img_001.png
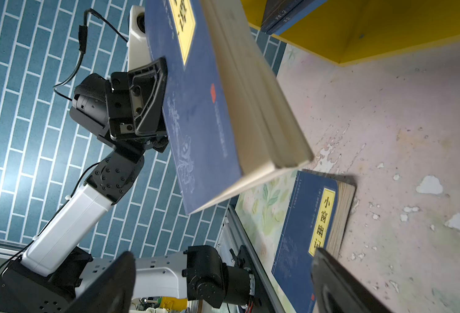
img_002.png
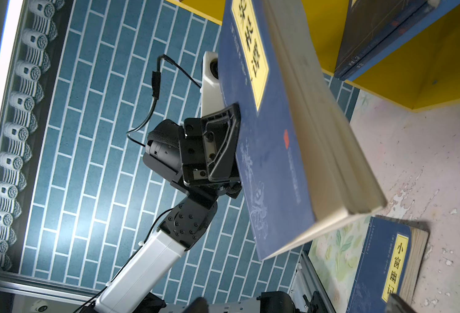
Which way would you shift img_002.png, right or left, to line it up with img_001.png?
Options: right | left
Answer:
left
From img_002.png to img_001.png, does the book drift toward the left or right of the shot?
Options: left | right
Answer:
left
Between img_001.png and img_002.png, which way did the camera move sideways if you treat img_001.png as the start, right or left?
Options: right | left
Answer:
left
